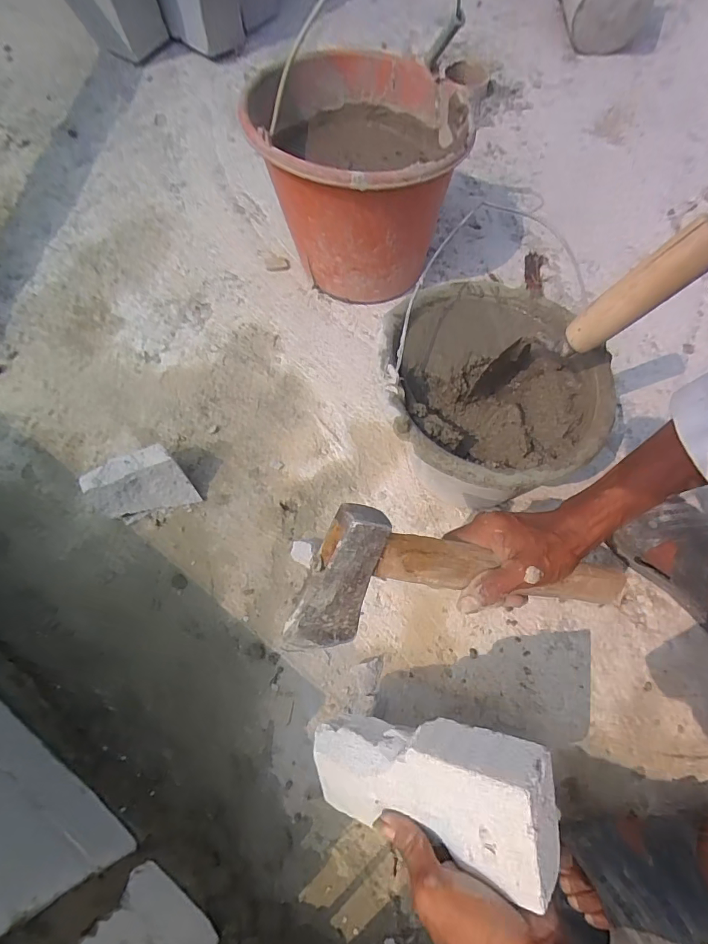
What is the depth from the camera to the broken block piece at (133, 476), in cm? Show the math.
Opposite edges: (87, 504), (183, 472)
Physical size across the line of sight ≈ 12.2 cm
Apparent size = √((183 - 87)² + (504 - 472)²) = 101 px
Focal length ≈ 450 px
Depth = focal length · physical size / apparent size = 450 · 12.2 / 101 = 54.4 cm
